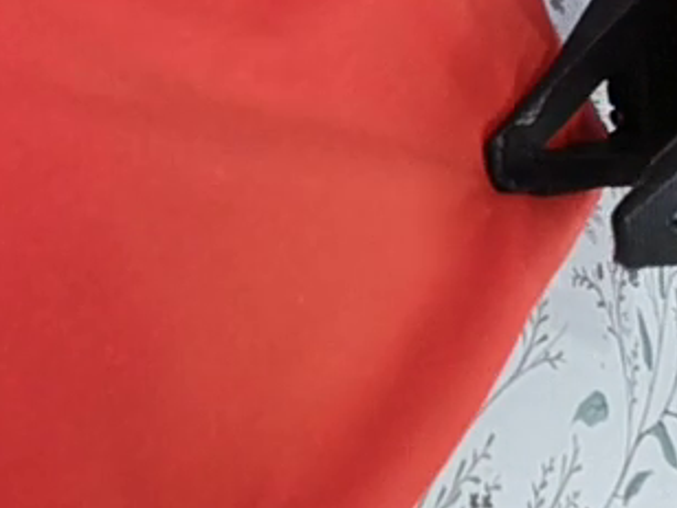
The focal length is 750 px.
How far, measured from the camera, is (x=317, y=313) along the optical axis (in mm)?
131

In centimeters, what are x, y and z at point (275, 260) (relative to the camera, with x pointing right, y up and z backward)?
(-1.1, -0.1, -12.6)

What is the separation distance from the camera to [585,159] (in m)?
0.20

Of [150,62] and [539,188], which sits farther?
[539,188]

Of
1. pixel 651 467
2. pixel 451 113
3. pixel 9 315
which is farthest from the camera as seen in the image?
pixel 651 467

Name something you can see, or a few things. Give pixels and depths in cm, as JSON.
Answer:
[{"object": "red cloth", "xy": [34, 218], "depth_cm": 9.3}]

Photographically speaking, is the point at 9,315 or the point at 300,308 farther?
the point at 300,308

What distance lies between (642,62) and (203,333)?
0.16m

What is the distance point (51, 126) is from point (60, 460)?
45 millimetres

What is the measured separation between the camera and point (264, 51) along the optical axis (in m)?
0.14

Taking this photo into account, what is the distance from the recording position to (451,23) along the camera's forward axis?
0.19m

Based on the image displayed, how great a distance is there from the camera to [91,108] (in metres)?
0.10

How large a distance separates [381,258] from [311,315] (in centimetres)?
2.4

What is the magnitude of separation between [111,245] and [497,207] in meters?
0.11

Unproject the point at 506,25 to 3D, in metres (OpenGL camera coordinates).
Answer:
(0.049, 0.067, -0.209)

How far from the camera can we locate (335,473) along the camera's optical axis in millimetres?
126

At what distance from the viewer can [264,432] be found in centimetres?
11.6

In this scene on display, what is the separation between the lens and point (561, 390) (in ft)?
0.67
